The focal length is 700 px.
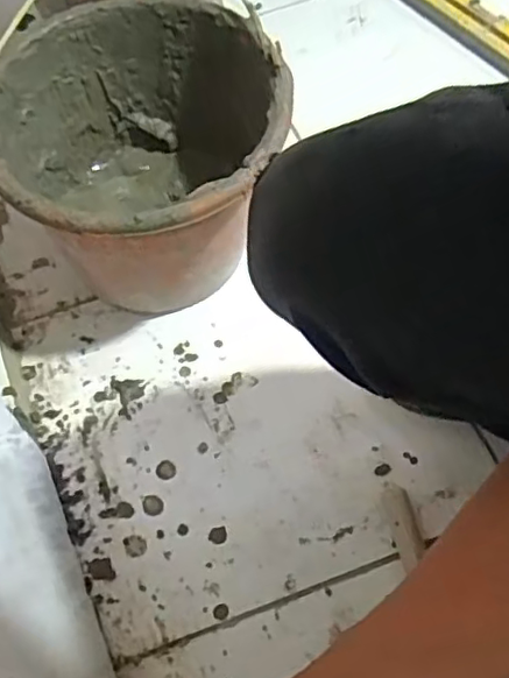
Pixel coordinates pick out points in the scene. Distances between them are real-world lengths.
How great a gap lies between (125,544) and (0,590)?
0.113 metres

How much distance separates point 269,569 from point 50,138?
1.518ft

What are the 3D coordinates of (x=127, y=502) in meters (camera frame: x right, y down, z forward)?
(-0.113, 0.146, 0.608)

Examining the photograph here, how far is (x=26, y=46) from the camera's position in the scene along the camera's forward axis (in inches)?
25.60

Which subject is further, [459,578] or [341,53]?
[341,53]

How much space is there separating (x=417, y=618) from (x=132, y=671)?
29.2cm

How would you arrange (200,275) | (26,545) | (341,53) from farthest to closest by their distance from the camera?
1. (341,53)
2. (200,275)
3. (26,545)

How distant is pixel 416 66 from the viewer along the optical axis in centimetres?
90.2

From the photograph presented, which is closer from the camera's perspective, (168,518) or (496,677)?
(496,677)

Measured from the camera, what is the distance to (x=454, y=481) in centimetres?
61.2

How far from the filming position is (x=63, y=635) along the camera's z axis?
54.4 centimetres

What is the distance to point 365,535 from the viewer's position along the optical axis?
0.590 meters

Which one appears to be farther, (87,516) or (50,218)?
(87,516)

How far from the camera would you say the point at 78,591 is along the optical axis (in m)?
0.565

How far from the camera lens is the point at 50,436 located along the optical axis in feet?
2.112

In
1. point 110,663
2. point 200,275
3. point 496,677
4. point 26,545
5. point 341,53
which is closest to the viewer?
point 496,677

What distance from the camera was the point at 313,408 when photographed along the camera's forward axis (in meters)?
0.651

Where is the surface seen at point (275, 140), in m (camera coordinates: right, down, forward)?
(0.016, -0.158, 0.569)

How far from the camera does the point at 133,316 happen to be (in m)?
0.708

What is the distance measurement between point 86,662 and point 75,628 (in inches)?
1.13

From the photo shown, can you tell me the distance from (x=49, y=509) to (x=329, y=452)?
255 mm

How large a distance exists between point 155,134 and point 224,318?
0.744 ft

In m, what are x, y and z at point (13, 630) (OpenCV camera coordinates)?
(-0.199, 0.241, 0.554)
